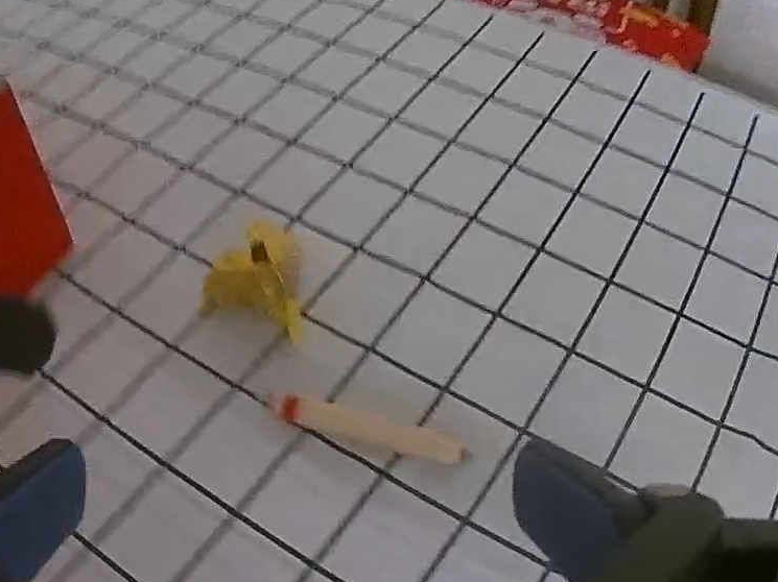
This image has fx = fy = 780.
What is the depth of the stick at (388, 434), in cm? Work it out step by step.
True size ≈ 8.2 cm
Opposite edges: (270, 403), (465, 455)
Apparent size = √((465 − 270)² + (455 − 403)²) = 202 px
Distance from the camera = focal length × true size / apparent size = 780 × 8.2 / 202 = 31.7 cm
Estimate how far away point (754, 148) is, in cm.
40.4
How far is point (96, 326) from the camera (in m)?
0.362
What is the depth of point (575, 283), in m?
0.355
